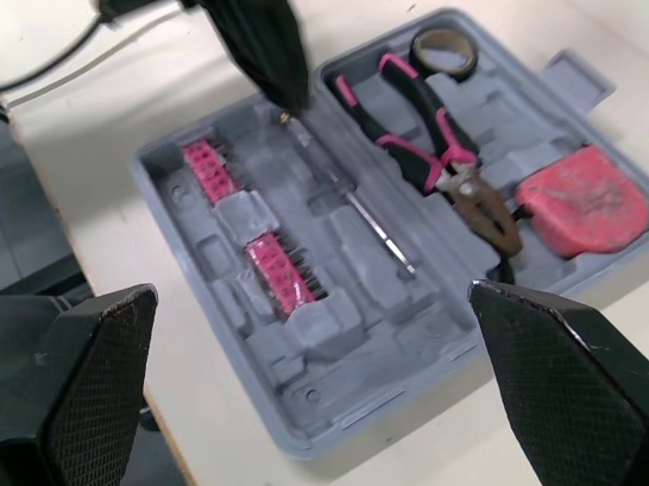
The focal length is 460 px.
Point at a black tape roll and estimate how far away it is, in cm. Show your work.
Location: (447, 39)
Endpoints: (410, 48), (478, 57)
Apparent size = √((478 − 410)² + (57 − 48)²) = 69 px
Physical size ≈ 4.5 cm
Distance = focal length × physical size ÷ apparent size = 460 × 4.5 ÷ 69 = 30.0 cm
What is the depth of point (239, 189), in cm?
27.3
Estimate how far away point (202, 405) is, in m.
0.238
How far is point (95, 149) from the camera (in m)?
0.314
